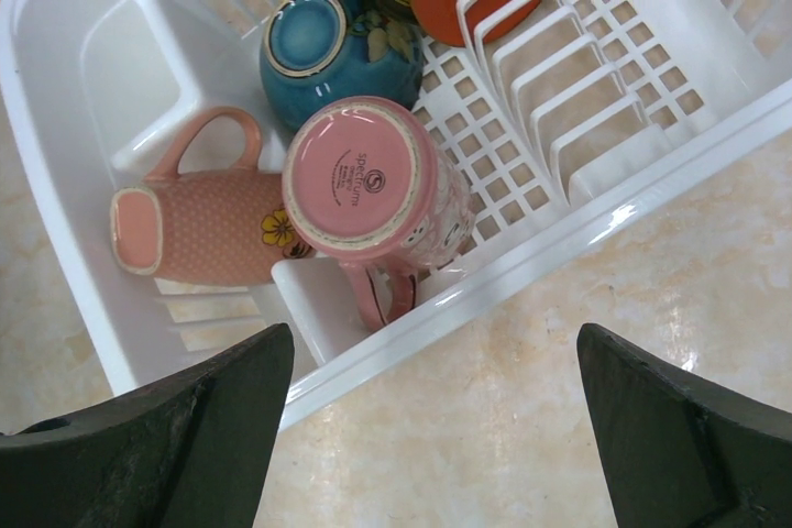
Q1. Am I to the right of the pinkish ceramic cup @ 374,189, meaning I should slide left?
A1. Yes

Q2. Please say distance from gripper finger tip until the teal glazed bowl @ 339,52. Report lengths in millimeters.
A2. 231 mm

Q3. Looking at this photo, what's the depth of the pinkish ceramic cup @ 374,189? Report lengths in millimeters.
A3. 241 mm

